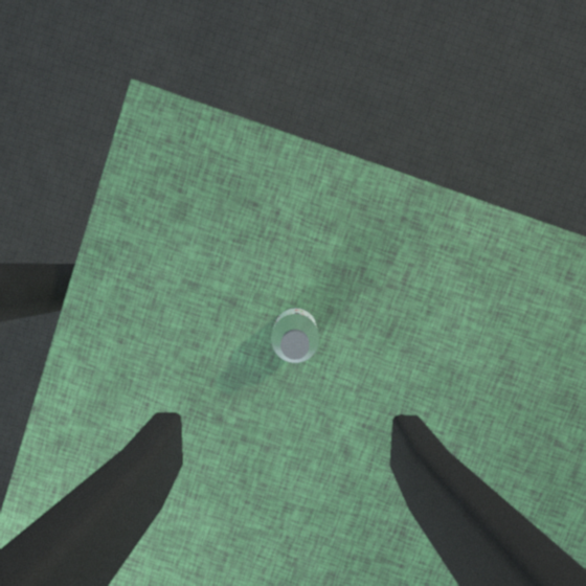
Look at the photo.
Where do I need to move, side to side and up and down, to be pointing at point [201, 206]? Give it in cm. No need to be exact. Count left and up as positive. (12, 10)
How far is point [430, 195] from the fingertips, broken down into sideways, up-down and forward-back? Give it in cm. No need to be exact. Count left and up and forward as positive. (-18, 12, 39)
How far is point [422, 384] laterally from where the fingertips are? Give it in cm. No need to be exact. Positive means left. -18
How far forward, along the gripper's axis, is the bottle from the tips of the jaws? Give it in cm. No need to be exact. 26
